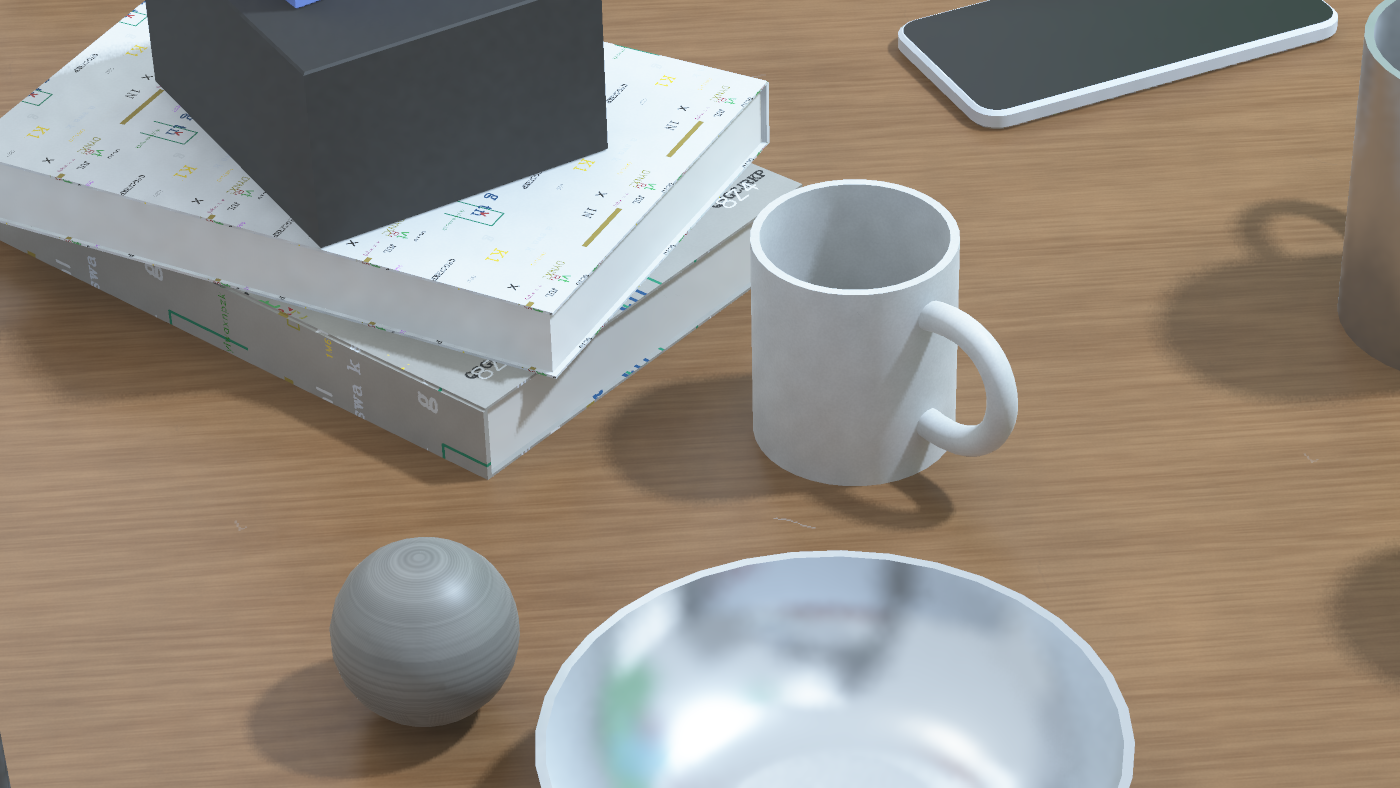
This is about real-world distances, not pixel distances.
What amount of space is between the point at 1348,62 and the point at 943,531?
1.090ft

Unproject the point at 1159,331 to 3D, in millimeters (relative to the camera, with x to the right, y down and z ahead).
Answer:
(158, -21, 1248)

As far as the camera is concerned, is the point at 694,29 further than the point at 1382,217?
Yes

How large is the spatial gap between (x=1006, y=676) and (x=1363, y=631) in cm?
12.4

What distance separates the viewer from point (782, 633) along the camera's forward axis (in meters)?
1.087

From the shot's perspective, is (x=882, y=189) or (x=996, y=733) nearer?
(x=996, y=733)

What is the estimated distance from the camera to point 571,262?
1192mm

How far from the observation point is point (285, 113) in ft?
3.897

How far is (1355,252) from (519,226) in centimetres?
28.1

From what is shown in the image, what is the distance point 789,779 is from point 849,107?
1.251 feet

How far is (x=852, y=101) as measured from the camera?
1375 mm

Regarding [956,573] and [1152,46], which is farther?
[1152,46]

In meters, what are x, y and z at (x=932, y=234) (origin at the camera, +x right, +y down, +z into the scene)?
(0.076, -0.052, 1.183)

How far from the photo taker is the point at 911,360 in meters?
1.158

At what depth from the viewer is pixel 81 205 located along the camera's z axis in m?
1.245

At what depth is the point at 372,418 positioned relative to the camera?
47.77 inches

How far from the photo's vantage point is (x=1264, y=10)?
140.7 centimetres
